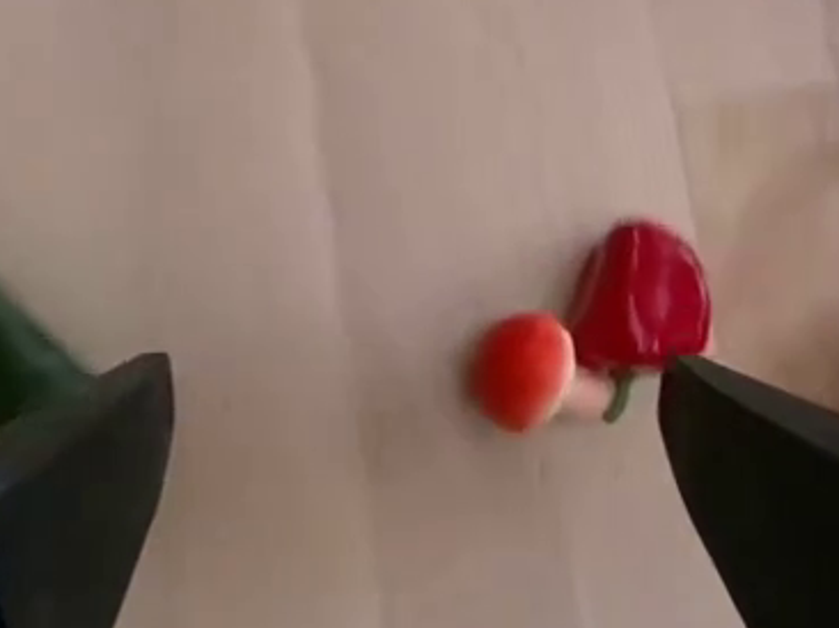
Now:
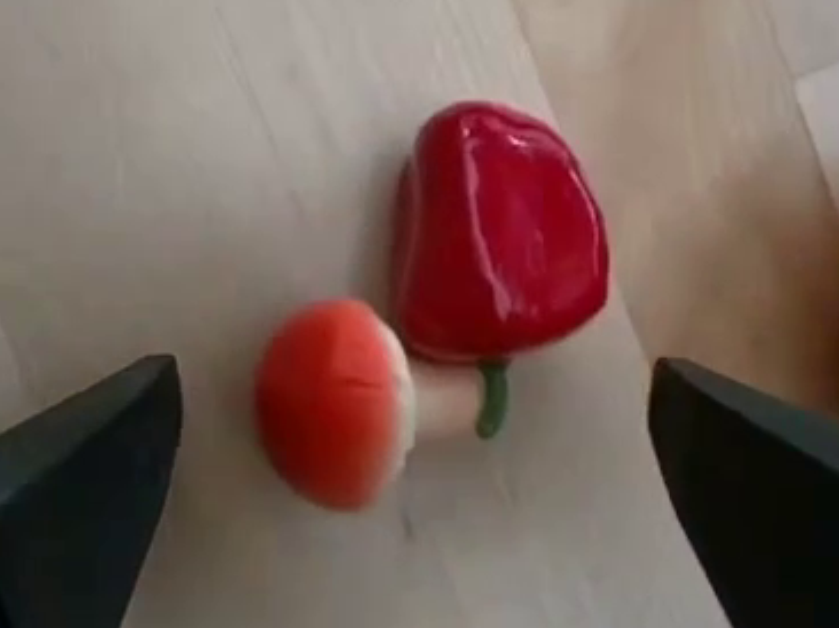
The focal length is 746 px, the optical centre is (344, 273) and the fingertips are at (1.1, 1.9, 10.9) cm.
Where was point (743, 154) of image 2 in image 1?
[829, 298]
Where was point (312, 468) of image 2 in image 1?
[501, 405]
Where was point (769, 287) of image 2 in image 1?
[830, 390]
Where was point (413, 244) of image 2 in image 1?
[590, 292]
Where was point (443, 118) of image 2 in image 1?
[623, 225]
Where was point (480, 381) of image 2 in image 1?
[612, 388]
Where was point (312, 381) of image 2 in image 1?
[516, 351]
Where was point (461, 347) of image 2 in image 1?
[607, 355]
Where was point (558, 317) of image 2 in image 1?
[670, 353]
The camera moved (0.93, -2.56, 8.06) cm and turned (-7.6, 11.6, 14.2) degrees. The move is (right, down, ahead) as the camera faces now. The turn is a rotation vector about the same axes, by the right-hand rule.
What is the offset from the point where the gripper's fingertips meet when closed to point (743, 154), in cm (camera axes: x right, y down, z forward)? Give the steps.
In image 1: (829, 298)
Lens distortion: small
With the camera's turn undone = (829, 298) rotated by (7.6, -11.6, -14.2) degrees = (624, 110)
Parallax in x = 624 − 743 = -119 px
Pixels from centre = 624 − 344 = 280 px
Depth = (focal length × move right − pixels from centre × move ahead) ÷ parallax = (746 × 0.93 − 280 × 8.06) ÷ (-119) = (693.78 − 2256.8) ÷ (-119) = -1563.02 ÷ (-119) = 13.1 cm
Right of the camera = (x − centre x) × depth ÷ focal length = (743 − 344) × 13.1 ÷ 746 = 7.0 cm
Down from the camera = (y − centre y) × depth ÷ focal length = (154 − 273) × 13.1 ÷ 746 = -2.1 cm
Offset = (right, down, depth) − fingertips = (7.0, -2.1, 13.1) − (1.1, 1.9, 10.9) = (5.9, -4.0, 2.2) cm
Between the fingers? no
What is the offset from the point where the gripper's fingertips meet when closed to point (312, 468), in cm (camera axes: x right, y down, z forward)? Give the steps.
In image 1: (501, 405)
Lens distortion: small
With the camera's turn undone = (501, 405) rotated by (7.6, -11.6, -14.2) degrees = (362, 281)
Parallax in y = 281 − 468 = -187 px
Pixels from centre = 281 − 273 = 8 px
Depth = (focal length × move down − pixels from centre × move ahead) ÷ parallax = (746 × (-2.56) − 8 × 8.06) ÷ (-187) = (-1909.76 − 64.48) ÷ (-187) = -1974.24 ÷ (-187) = 10.6 cm
Right of the camera = (x − centre x) × depth ÷ focal length = (312 − 344) × 10.6 ÷ 746 = -0.5 cm
Down from the camera = (y − centre y) × depth ÷ focal length = (468 − 273) × 10.6 ÷ 746 = 2.8 cm
Offset = (right, down, depth) − fingertips = (-0.5, 2.8, 10.6) − (1.1, 1.9, 10.9) = (-1.6, 0.9, -0.3) cm
Between the fingers? yes
